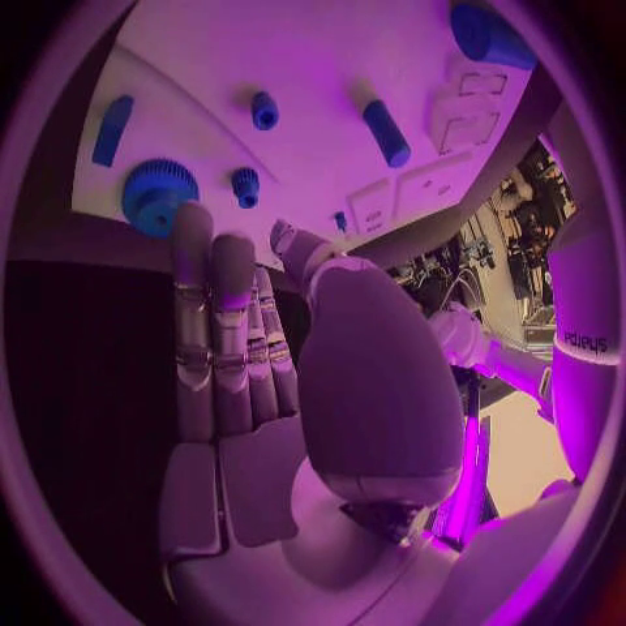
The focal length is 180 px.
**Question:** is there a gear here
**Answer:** Yes

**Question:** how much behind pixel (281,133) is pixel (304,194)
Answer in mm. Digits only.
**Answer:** 75

